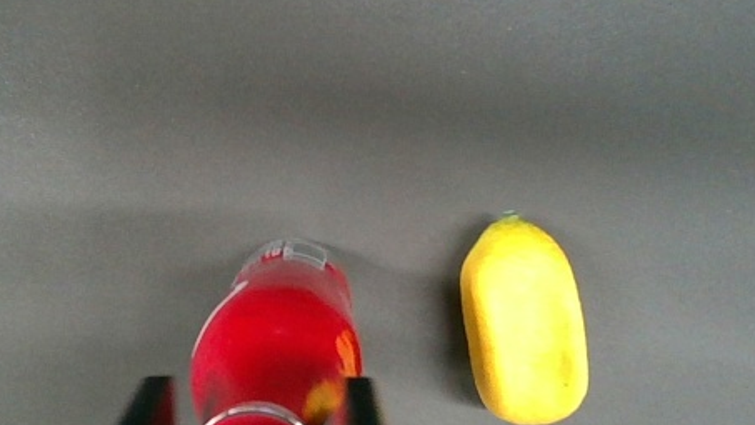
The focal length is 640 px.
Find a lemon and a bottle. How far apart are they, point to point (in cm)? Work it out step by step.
Lemon: at (524, 322), depth ≈ 25.1 cm
Bottle: at (275, 352), depth ≈ 16.1 cm
Gap in the image plane ≈ 9.6 cm
Depth gap = 25.1 - 16.1 = 9.0 cm
Distance = √(gap in the image plane² + depth gap²) = √(9.6² + 9.0²) = 13.2 cm
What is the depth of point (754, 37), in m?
0.287
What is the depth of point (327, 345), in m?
0.171
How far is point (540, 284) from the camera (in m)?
0.251
